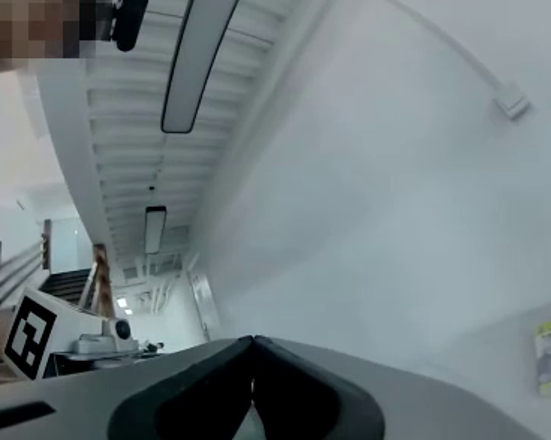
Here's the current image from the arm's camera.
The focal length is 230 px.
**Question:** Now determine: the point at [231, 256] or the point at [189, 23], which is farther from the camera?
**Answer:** the point at [231, 256]

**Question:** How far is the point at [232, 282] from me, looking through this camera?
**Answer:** 7.1 ft

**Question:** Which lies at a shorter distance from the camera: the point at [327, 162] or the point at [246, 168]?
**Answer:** the point at [327, 162]

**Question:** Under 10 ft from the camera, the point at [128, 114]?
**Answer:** yes

